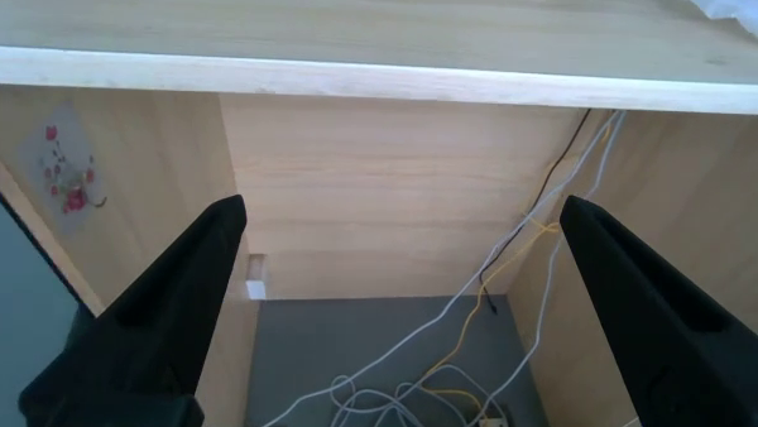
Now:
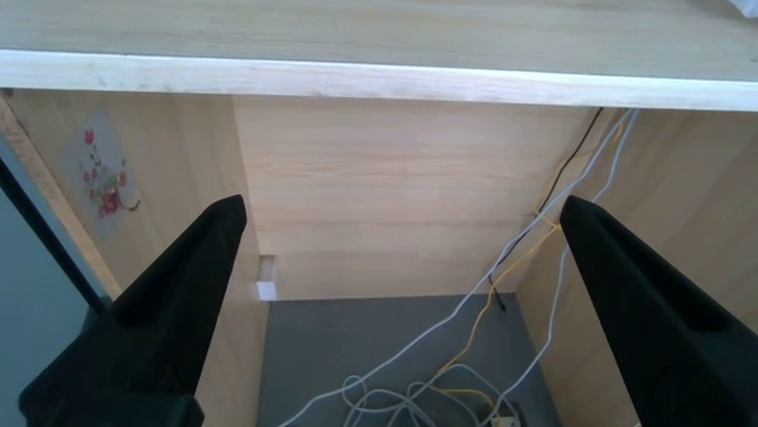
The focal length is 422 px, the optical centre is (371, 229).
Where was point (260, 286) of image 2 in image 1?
[250, 285]
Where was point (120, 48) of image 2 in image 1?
[66, 43]
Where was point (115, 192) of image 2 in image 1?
[81, 189]
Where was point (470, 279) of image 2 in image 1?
[459, 280]
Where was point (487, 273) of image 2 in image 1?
[476, 274]
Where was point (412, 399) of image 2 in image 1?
[400, 400]
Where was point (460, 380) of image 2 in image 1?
[449, 381]
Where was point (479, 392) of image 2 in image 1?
[467, 393]
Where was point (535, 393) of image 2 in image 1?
[523, 394]
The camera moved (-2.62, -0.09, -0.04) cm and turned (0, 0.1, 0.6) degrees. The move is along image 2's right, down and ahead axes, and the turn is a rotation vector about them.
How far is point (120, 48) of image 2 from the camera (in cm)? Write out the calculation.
In image 1: (66, 43)
Lens distortion: small
Without the rotation = (66, 43) rotated by (0, -0.1, -0.6) degrees = (63, 46)
Parallax in x = 63 − 120 = -57 px
Pixels from centre = 63 − 371 = -308 px
Depth = (focal length × move right − pixels from centre × move ahead) / parallax = (422 × (-2.62) − (-308) × (-0.04)) / (-57) = (-1105.64 − 12.32) / (-57) = -1117.96 / (-57) = 19.6 cm
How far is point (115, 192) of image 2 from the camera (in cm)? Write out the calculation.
In image 1: (81, 189)
Lens distortion: small
Without the rotation = (81, 189) rotated by (0, -0.1, -0.6) degrees = (80, 192)
Parallax in x = 80 − 115 = -35 px
Pixels from centre = 80 − 371 = -291 px
Depth = (focal length × move right − pixels from centre × move ahead) / parallax = (422 × (-2.62) − (-291) × (-0.04)) / (-35) = (-1105.64 − 11.64) / (-35) = -1117.28 / (-35) = 31.9 cm
